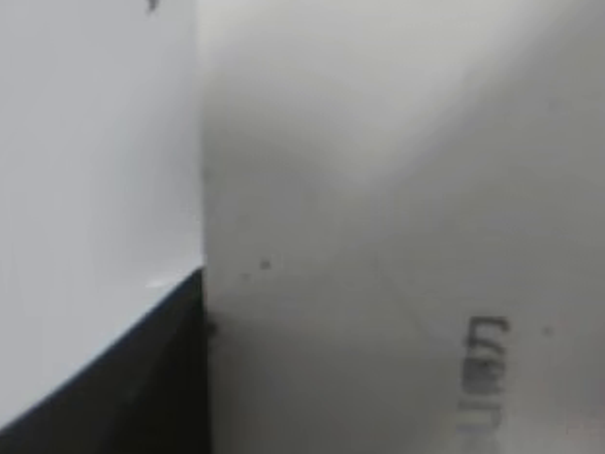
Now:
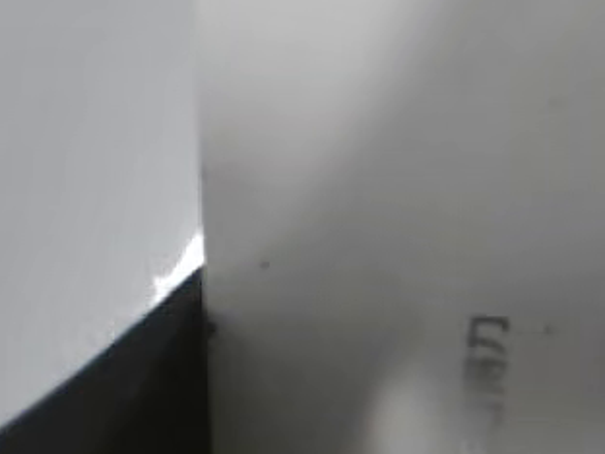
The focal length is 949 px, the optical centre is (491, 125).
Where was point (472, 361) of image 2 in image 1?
moved
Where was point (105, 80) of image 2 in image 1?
out of view
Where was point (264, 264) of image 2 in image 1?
moved
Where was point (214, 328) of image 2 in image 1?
on the gripper
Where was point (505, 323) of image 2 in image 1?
moved
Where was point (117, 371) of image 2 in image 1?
on the gripper
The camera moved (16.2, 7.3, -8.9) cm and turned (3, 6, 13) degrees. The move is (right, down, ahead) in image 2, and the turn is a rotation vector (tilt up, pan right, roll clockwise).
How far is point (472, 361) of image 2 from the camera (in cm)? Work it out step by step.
Match in image 1: it moved, so can't triangulate
Depth by eye: about 9.8 cm
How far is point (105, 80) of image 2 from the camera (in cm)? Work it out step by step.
Match in image 1: out of view, so can't triangulate
Depth by eye: about 24.3 cm
